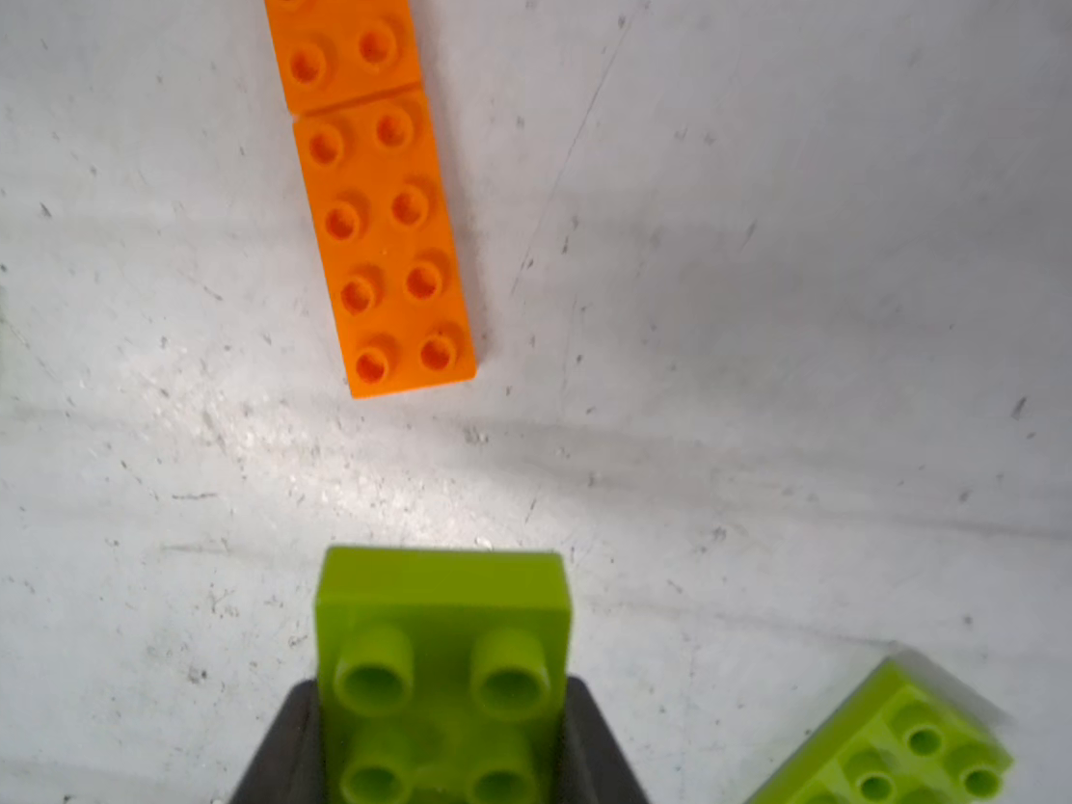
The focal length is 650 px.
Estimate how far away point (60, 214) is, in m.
0.170
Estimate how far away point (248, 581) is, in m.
0.184
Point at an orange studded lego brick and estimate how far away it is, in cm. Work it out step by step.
Position in the image: (363, 147)
Opposite edges: (322, 258), (451, 231)
Span in pixels = √((451 - 322)² + (258 - 231)²) = 132 px
Physical span ≈ 3.1 cm
Distance = focal length × physical span / span in pixels = 650 × 3.1 / 132 = 15.3 cm
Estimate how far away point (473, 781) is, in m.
0.081
